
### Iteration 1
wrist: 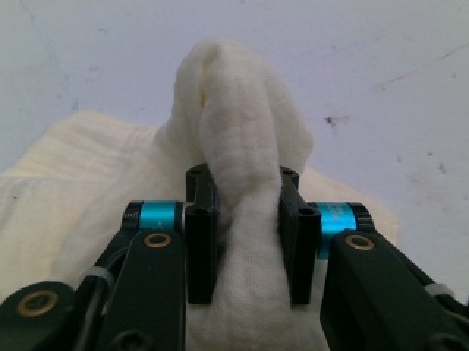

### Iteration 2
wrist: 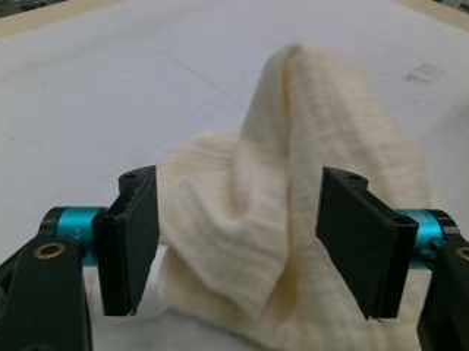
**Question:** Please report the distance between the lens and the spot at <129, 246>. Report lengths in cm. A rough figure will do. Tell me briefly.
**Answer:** It's roughly 7 cm from the lens.

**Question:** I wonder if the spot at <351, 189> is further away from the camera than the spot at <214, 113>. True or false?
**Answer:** false

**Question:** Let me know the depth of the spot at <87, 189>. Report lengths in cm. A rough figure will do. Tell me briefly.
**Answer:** 19 cm or so.

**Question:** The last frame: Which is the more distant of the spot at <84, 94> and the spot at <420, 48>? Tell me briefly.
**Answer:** The spot at <420, 48> lies farther out.

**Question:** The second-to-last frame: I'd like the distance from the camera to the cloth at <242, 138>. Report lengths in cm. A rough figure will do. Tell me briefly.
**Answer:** Depth: 10 cm.

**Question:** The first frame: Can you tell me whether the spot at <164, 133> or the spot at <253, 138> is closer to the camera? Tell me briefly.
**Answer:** The nearer one is the spot at <253, 138>.

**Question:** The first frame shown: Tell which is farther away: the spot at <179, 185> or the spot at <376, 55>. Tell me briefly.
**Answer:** The spot at <376, 55>, by depth.

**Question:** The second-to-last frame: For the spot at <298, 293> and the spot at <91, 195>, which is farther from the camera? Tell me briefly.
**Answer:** The farther one is the spot at <91, 195>.

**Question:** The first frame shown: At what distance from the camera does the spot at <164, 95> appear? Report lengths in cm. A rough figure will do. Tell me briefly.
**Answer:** The spot at <164, 95> sits about 18 cm away.

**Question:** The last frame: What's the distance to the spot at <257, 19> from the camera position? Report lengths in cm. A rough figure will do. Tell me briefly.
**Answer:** 37 cm, roughly.

